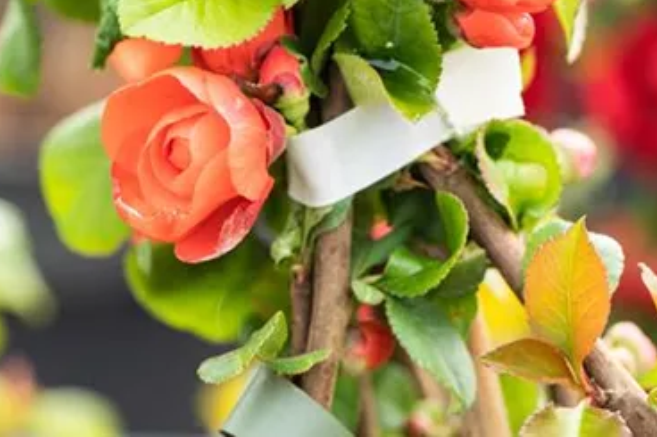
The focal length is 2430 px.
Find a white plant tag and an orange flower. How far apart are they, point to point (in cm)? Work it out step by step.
White plant tag: pixel (399, 136), depth ≈ 46.8 cm
Orange flower: pixel (190, 159), depth ≈ 45.3 cm
Difference in the image plane ≈ 4.0 cm
Depth difference = 46.8 − 45.3 = 1.5 cm
Distance = √(difference in the image plane² + depth difference²) = √(4.0² + 1.5²) = 4.3 cm
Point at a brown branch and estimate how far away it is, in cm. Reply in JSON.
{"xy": [329, 309], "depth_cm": 47.3}
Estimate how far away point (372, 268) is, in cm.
48.8
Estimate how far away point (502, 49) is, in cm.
47.6
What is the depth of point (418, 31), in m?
0.459
